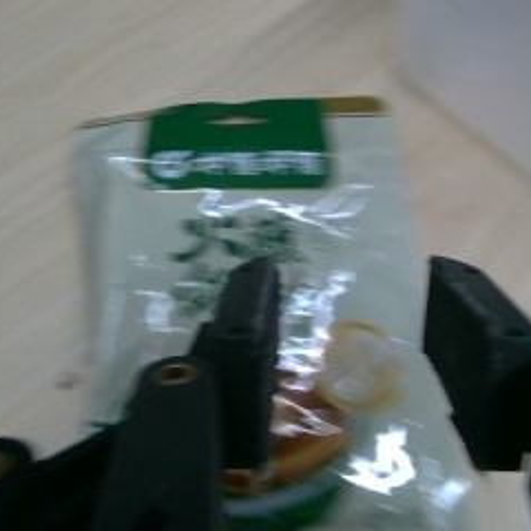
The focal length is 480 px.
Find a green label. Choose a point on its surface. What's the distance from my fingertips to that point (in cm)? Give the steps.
Where the fingertips would meet: pixel (353, 297), depth ≈ 11.4 cm
Green label: pixel (244, 144), depth ≈ 19.8 cm
Ahead = object depth - fingertip depth = 19.8 - 11.4 = 8.4 cm
Right of the fingertips ≈ -3.8 cm
Down from the fingertips ≈ -5.7 cm
Distance = sqrt(ahead^2 + right^2 + down^2) = sqrt(8.4^2 + (-3.8)^2 + (-5.7)^2) = 10.8 cm
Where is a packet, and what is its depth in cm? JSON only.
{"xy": [220, 184], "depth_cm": 19.0}
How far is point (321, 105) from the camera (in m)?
0.208
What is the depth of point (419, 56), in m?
0.202
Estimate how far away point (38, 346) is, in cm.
16.6
